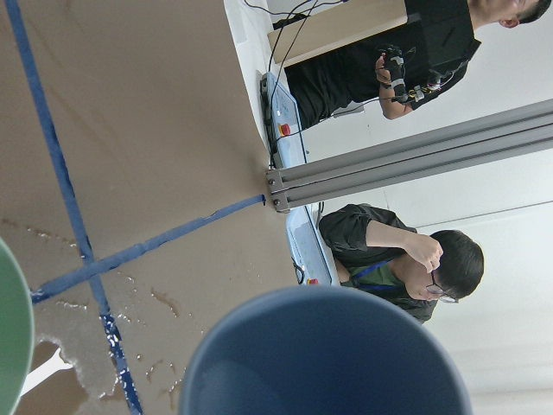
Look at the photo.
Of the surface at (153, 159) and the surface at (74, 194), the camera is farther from the surface at (153, 159).
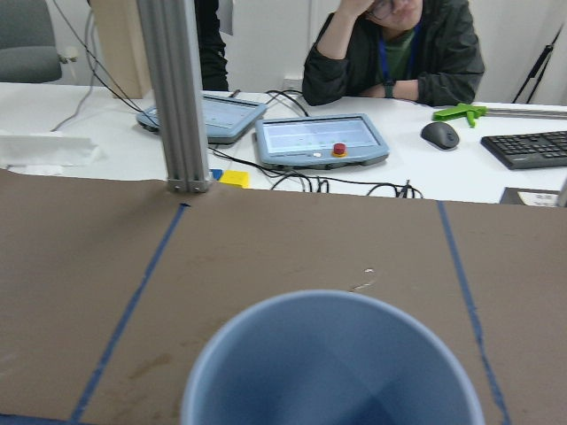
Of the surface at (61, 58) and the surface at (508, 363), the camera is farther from the surface at (61, 58).
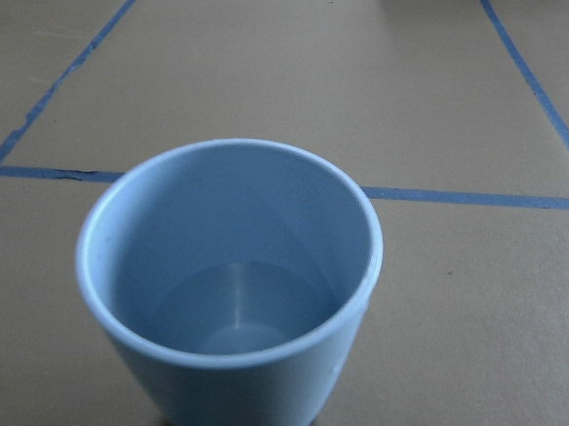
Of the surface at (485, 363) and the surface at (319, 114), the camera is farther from the surface at (319, 114).
